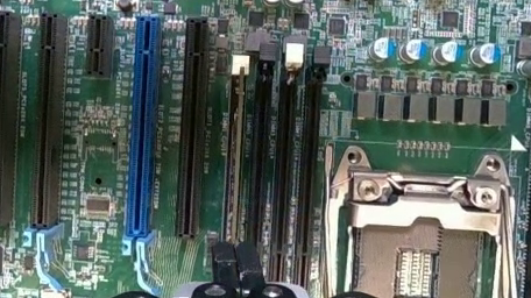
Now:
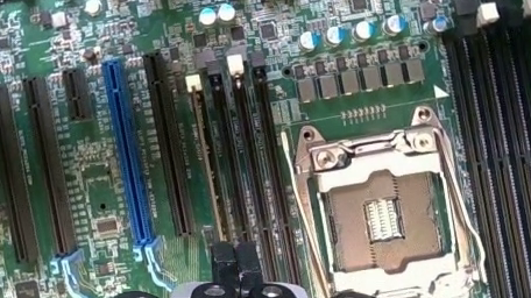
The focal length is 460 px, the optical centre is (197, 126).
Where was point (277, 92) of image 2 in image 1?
[330, 99]
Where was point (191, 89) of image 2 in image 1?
[238, 70]
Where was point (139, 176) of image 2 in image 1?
[149, 157]
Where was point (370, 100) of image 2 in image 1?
[435, 134]
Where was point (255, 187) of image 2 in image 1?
[279, 202]
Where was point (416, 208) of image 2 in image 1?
[457, 271]
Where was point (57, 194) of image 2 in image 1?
[50, 156]
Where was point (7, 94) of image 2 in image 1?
[19, 27]
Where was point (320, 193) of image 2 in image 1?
[352, 227]
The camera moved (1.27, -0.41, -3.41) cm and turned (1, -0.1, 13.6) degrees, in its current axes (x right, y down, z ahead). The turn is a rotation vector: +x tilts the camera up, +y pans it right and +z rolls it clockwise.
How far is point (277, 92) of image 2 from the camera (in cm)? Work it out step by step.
Match in image 1: (330, 99)
Lens distortion: small
Corrected for the turn = (330, 99) rotated by (-1, 0.1, -13.6) degrees = (322, 76)
Parallax in x = 322 − 277 = 45 px
Pixels from centre = 322 − 197 = 125 px
Depth = (focal length × move right − pixels from centre × move ahead) / parallax = (460 × 1.27 − 125 × (-3.41)) / 45 = (584.2 − (-426.25)) / 45 = 1010.45 / 45 = 22.5 cm
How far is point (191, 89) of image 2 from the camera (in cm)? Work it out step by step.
Match in image 1: (238, 70)
Lens distortion: small
Corrected for the turn = (238, 70) rotated by (-1, 0.1, -13.6) degrees = (225, 70)
Parallax in x = 225 − 191 = 34 px
Pixels from centre = 225 − 197 = 28 px
Depth = (focal length × move right − pixels from centre × move ahead) / parallax = (460 × 1.27 − 28 × (-3.41)) / 34 = (584.2 − (-95.48)) / 34 = 679.68 / 34 = 20.0 cm
